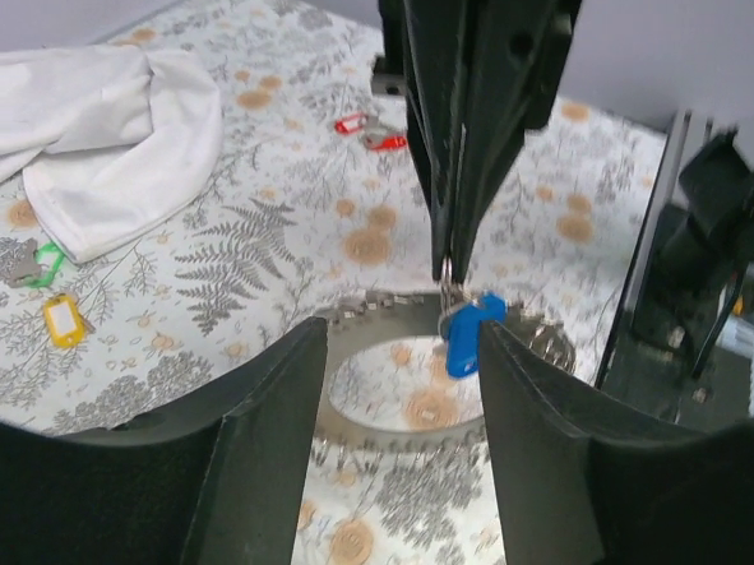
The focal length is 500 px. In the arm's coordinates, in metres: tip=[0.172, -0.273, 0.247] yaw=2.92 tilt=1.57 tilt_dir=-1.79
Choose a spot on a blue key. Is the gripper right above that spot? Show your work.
Blue key: pixel (491, 309)
Going straight down, the gripper lands at: (364, 519)
Error right in the picture ≈ 0.035 m
Error up in the picture ≈ 0.022 m
Picture right, in the arm's axes = (cos(yaw), sin(yaw)) = (cos(2.92), sin(2.92)) = (-0.976, 0.220)
Picture up, in the arm's axes = (-sin(yaw), cos(yaw)) = (-0.220, -0.976)
Move = error right × picture right + error up × picture up = 0.035 × (-0.976, 0.220) + 0.022 × (-0.220, -0.976) = (-0.039, -0.014) m
Goal = tip + move = (0.172, -0.273) + (-0.039, -0.014) = (0.133, -0.287) m
Distance to move = √((-0.039)² + (-0.014)²) = 0.041 m
Lined up (within 0.02 m)? 0.041 ≥ 0.02, so no
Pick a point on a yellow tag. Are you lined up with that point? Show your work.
Yellow tag: pixel (64, 322)
Going straight down, the gripper lands at: (364, 519)
Error right in the picture ≈ -0.247 m
Error up in the picture ≈ 0.134 m
Picture right, in the arm's axes = (cos(yaw), sin(yaw)) = (cos(2.92), sin(2.92)) = (-0.976, 0.220)
Picture up, in the arm's axes = (-sin(yaw), cos(yaw)) = (-0.220, -0.976)
Move = error right × picture right + error up × picture up = -0.247 × (-0.976, 0.220) + 0.134 × (-0.220, -0.976) = (0.212, -0.185) m
Goal = tip + move = (0.172, -0.273) + (0.212, -0.185) = (0.384, -0.458) m
Distance to move = √(0.212² + (-0.185)²) = 0.281 m
Lined up (within 0.02 m)? 0.281 ≥ 0.02, so no
